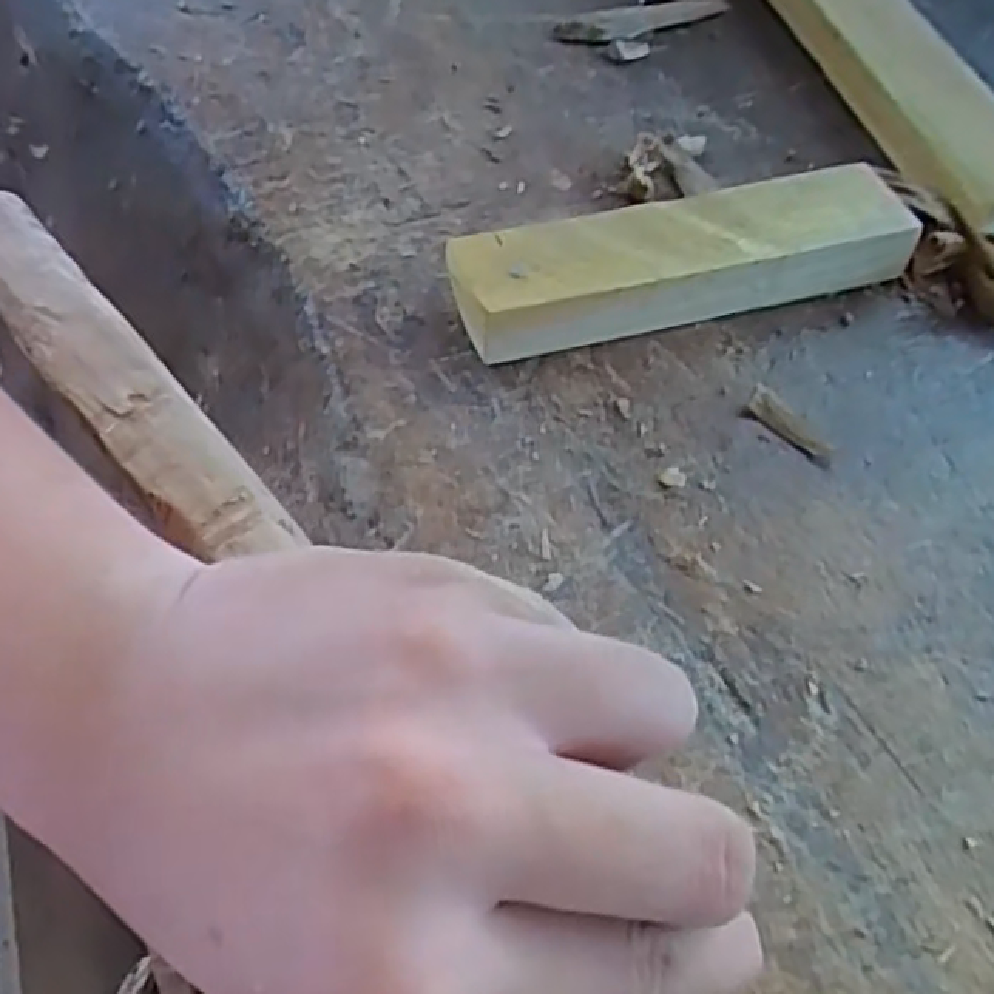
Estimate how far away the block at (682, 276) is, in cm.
31.2
